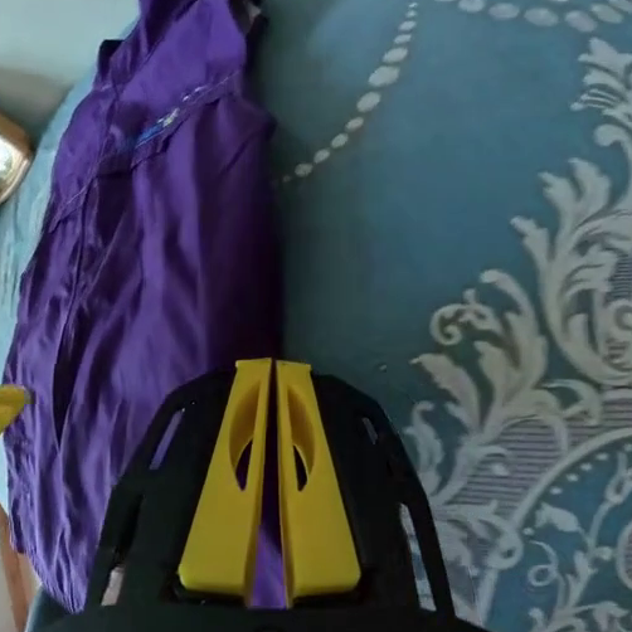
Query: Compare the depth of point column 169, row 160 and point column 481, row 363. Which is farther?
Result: point column 169, row 160
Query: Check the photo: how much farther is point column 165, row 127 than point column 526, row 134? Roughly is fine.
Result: around 15 cm
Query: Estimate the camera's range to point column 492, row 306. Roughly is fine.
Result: around 15 cm
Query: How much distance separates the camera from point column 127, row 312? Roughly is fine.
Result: around 29 cm
